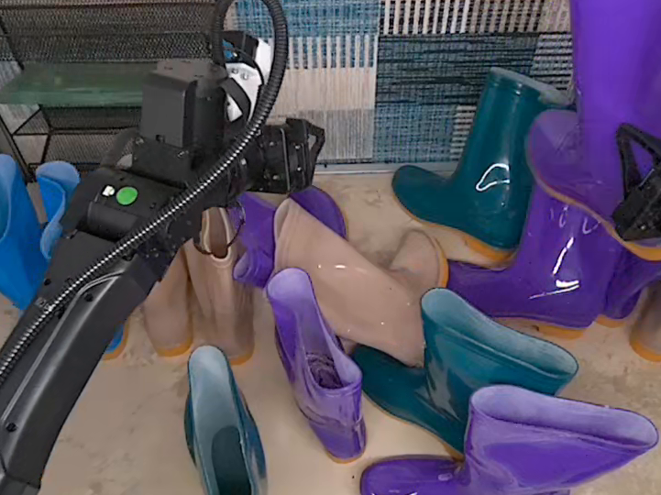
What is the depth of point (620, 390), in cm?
96.0
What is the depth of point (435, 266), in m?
1.000
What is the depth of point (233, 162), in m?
0.469
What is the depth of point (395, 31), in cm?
106.9
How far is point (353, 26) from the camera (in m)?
1.063
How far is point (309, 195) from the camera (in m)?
1.110
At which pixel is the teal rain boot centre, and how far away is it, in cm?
(468, 348), 71.2 cm
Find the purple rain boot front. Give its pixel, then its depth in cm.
(557, 434), 63.7 cm
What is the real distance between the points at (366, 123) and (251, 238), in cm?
43.5
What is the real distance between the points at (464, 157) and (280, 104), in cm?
32.5
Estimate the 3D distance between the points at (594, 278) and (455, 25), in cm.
43.1
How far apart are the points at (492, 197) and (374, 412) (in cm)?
37.1
